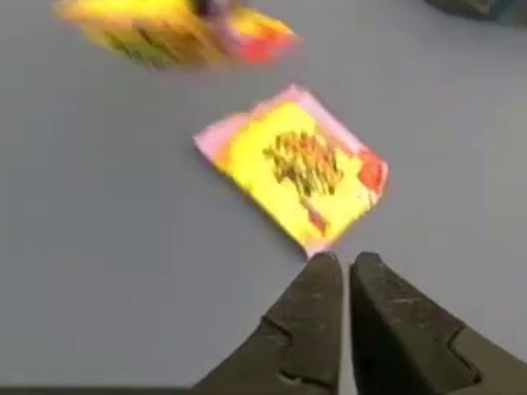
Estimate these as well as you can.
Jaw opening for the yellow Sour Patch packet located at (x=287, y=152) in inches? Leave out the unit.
3.0
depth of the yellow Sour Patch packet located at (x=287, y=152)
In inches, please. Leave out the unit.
10.5
